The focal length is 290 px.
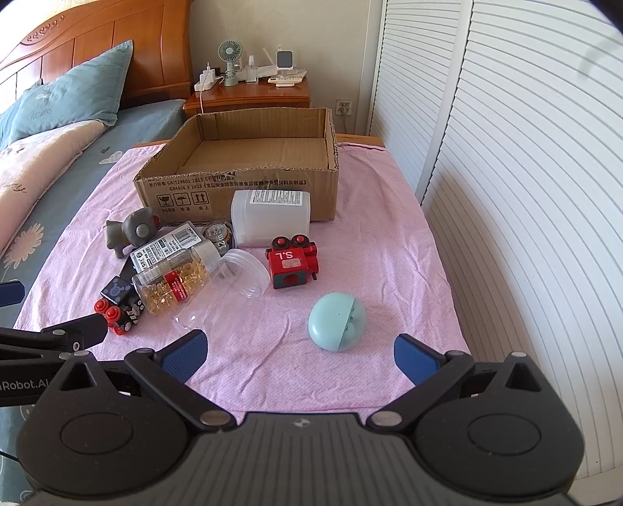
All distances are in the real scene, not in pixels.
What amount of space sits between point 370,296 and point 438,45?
29.71 inches

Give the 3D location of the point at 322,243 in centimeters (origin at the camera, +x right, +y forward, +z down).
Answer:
(2.5, 34.5, -2.8)

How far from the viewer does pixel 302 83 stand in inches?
41.49

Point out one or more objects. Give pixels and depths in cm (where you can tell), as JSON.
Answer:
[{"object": "red toy block train", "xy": [294, 263], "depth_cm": 29.0}, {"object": "pink cloth", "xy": [382, 241], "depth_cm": 34.8}, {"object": "white plastic bottle", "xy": [271, 222], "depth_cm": 30.4}, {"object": "mint round case", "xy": [337, 321], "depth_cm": 25.4}, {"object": "clear jar", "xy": [230, 288]}, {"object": "grey elephant toy", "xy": [132, 232], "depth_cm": 30.6}]

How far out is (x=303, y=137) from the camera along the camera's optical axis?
0.512 m

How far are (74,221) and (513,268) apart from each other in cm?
75.3

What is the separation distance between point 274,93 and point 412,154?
0.551m

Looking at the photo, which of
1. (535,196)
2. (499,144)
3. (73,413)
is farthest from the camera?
(499,144)

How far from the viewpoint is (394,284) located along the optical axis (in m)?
0.305

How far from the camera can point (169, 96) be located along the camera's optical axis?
3.291 ft

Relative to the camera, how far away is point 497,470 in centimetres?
3.4

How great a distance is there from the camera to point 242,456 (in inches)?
1.76

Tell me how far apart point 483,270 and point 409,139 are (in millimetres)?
596

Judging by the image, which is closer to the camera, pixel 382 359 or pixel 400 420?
pixel 400 420

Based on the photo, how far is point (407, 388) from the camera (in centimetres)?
22.8

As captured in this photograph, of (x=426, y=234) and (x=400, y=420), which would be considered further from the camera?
(x=426, y=234)

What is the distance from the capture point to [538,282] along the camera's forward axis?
0.335 m

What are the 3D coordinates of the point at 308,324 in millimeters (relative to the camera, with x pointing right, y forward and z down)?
(6, 265, 53)
